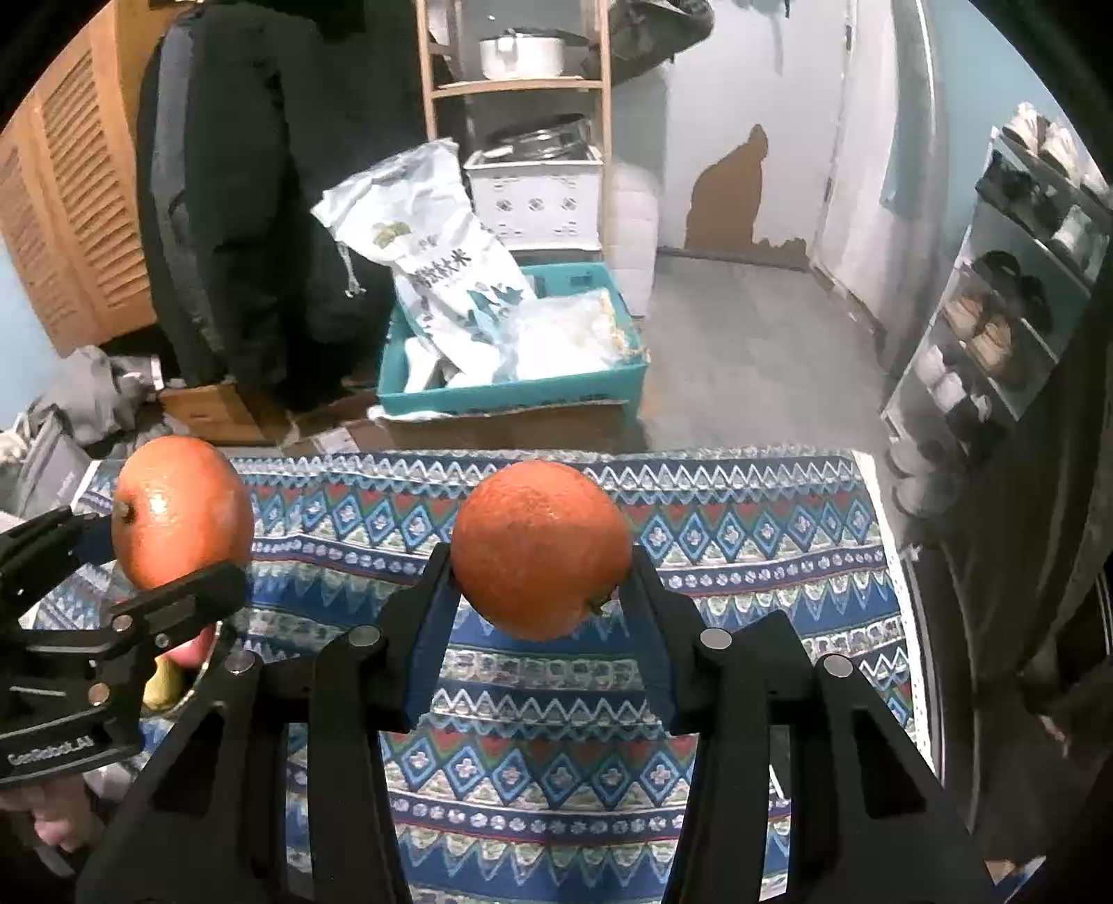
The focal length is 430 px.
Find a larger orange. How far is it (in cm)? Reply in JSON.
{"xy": [539, 541], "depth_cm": 9.0}
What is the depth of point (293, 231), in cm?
49.9
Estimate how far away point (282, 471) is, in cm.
41.4
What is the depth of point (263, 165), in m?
0.40
